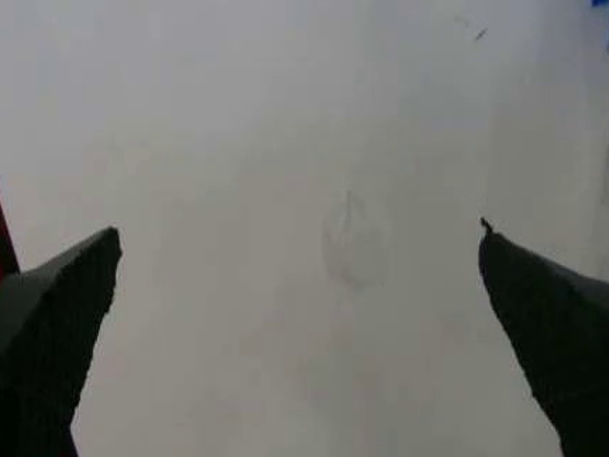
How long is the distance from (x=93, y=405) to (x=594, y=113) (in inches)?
23.08

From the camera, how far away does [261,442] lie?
54.1 centimetres

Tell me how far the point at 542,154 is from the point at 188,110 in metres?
0.34

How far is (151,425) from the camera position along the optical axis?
54.4 centimetres

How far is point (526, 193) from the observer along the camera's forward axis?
458mm

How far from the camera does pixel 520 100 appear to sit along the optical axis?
0.44m

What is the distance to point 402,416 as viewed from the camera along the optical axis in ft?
1.71

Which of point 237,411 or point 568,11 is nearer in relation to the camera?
point 568,11

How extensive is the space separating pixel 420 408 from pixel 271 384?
0.17 meters

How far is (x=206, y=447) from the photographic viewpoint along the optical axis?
54.7 centimetres

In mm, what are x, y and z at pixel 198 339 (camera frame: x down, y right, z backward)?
(95, -122, -513)

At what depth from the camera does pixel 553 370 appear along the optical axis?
103mm

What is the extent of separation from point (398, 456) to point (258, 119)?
12.91 inches

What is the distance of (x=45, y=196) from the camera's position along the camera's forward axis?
47.8 cm

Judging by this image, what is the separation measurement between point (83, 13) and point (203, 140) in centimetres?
14.9

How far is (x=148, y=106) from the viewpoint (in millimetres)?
452

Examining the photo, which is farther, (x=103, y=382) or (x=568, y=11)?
(x=103, y=382)

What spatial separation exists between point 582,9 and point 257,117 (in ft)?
0.96

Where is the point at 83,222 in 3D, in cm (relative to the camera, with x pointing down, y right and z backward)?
(-0.6, -24.4, -48.4)

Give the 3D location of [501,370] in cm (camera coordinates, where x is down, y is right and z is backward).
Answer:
(11.3, 20.7, -50.2)
